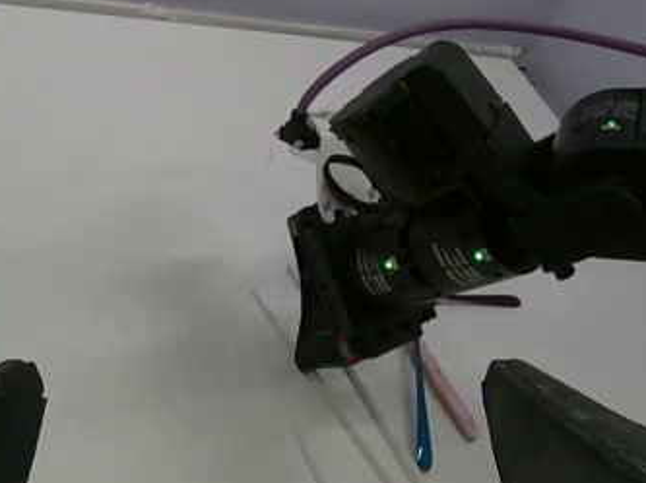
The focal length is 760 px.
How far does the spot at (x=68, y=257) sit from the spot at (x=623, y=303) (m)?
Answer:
Close to 0.533m.
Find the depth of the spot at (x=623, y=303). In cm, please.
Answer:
Around 75.7cm.
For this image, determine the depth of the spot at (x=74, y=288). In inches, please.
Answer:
Looks like 19.6in.
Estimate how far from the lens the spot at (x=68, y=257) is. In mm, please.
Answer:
512mm.
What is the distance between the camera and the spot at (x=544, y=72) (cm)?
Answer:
The depth is 107.3cm.
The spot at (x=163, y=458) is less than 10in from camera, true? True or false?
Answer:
false
